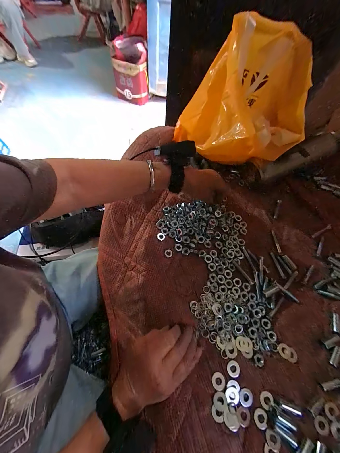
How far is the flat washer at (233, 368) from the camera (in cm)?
27.6
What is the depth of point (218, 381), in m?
0.263
